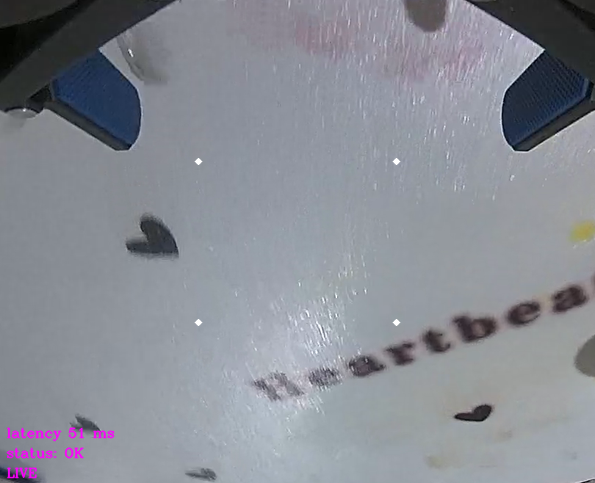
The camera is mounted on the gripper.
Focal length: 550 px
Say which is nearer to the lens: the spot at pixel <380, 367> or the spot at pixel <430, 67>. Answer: The spot at pixel <430, 67>, it seems.
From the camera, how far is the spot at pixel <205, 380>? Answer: 32.9 centimetres.
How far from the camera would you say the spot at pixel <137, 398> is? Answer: I'd say 34.7 centimetres.
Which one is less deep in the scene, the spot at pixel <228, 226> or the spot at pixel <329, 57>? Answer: That's the spot at pixel <329, 57>.
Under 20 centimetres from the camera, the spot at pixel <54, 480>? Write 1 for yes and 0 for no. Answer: 0
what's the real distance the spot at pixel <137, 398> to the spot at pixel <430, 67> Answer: Looks like 27.9 centimetres.
